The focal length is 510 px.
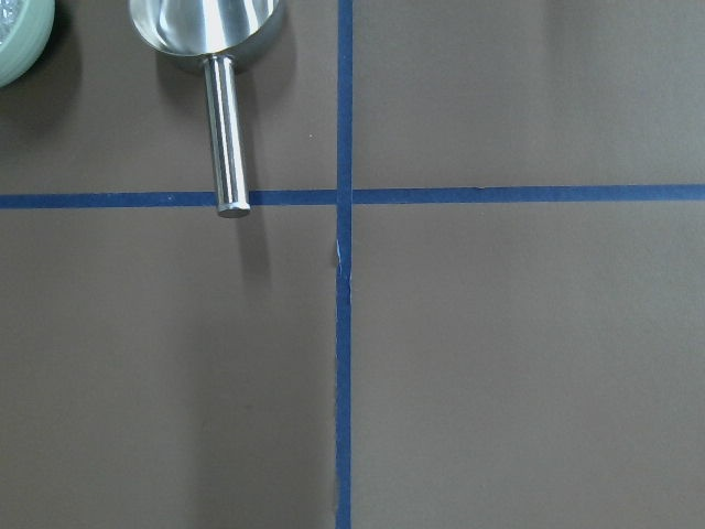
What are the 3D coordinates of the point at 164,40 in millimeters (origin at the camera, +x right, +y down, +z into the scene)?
(-116, -137, 313)

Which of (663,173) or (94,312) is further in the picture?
(94,312)

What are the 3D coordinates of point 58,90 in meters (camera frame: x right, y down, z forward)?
(-0.205, -0.119, 0.352)

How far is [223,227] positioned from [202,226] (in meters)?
0.014

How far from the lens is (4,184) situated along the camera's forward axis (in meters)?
0.352

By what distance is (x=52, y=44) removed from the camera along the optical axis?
0.354m

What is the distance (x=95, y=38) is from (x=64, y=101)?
0.049 meters

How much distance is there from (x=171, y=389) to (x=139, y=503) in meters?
0.078

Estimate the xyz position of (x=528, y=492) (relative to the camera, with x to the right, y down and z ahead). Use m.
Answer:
(0.109, 0.144, 0.320)

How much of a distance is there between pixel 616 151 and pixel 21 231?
0.401 m

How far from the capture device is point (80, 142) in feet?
1.147

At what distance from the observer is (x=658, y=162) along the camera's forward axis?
1.062ft

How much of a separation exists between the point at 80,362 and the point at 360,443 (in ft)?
0.641

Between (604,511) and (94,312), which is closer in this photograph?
(604,511)

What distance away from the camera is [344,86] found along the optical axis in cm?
33.9

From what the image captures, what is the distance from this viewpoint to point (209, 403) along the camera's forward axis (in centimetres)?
33.6

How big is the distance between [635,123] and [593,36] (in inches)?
2.48

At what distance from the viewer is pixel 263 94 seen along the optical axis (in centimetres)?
34.2

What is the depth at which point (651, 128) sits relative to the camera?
0.325 metres

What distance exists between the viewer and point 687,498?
0.313 m
